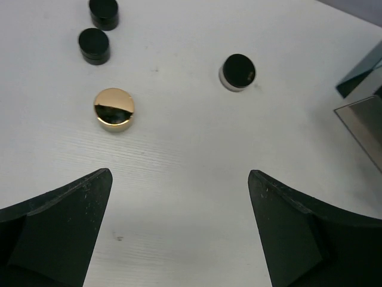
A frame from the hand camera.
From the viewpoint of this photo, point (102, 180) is 13.5 centimeters away.
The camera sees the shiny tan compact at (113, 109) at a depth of 32.1 centimeters.
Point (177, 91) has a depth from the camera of 39.9 centimeters.
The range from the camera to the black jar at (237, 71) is 40.8 centimeters.
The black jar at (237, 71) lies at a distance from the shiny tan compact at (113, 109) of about 22.3 centimeters.
